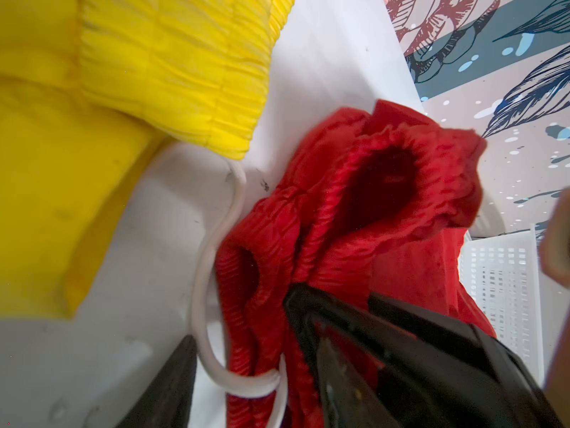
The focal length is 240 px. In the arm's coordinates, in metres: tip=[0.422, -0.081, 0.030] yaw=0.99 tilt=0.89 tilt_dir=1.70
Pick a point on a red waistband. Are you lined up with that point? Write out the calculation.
Red waistband: at (247, 334)
Where the gripper would land, going straight down: (230, 336)
Error right in the image ≈ 0.006 m
Error up in the image ≈ -0.001 m
Image right, in the arm's axes = (cos(yaw), sin(yaw)) = (cos(0.99), sin(0.99)) = (0.549, 0.836)
Image up, in the arm's axes = (-sin(yaw), cos(yaw)) = (-0.836, 0.549)
Move = error right × image right + error up × image up = 0.006 × (0.549, 0.836) + (-0.001) × (-0.836, 0.549) = (0.004, 0.004) m
Goal = tip + move = (0.422, -0.081) + (0.004, 0.004) = (0.426, -0.077) m
Length of the move = √(0.004² + 0.004²) = 0.006 m
Lined up (within 0.02 m)? 0.006 < 0.02, so yes
